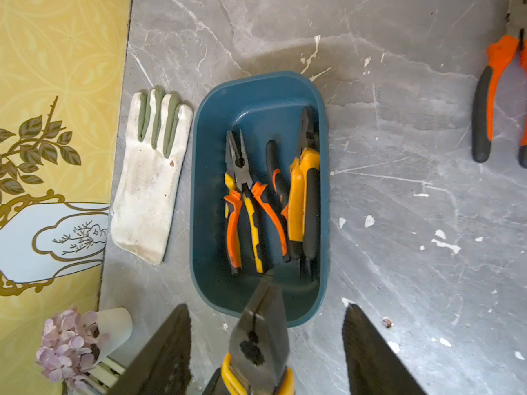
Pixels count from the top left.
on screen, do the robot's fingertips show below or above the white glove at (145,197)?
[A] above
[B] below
[B]

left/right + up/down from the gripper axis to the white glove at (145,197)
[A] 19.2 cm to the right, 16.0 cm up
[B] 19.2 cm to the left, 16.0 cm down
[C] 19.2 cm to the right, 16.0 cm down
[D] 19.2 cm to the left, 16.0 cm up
[B]

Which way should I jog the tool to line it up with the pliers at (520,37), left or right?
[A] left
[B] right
[B]

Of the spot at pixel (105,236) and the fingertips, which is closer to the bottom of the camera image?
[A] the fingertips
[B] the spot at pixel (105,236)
[A]

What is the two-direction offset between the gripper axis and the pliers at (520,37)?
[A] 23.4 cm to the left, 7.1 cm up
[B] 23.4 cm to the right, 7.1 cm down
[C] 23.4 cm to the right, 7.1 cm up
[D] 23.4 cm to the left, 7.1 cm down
[C]

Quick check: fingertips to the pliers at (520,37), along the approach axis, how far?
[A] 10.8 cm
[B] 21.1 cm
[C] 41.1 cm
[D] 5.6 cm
[B]

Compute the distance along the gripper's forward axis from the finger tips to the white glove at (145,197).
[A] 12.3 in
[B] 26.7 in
[A]

